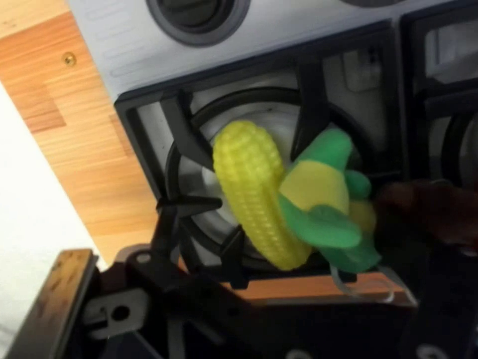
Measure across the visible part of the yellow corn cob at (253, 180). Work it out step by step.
Real size ~ 8.7 cm
Endpoints: (232, 121), (286, 270)
Apparent size = sqrt((286 - 232)**2 + (270 - 121)**2) = 158 px
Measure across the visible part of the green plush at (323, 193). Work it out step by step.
Real size ~ 5.5 cm
Endpoints: (304, 151), (359, 272)
Apparent size = sqrt((359 - 304)**2 + (272 - 151)**2) = 133 px
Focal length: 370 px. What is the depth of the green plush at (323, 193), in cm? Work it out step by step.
Depth = focal length * real size / apparent size = 370 * 5.5 / 133 = 15.3 cm
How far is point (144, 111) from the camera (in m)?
0.205
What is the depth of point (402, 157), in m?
0.173
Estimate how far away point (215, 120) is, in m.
0.190
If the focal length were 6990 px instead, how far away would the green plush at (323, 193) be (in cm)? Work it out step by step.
Depth = focal length * real size / apparent size = 6990 * 5.5 / 133 = 289.1 cm
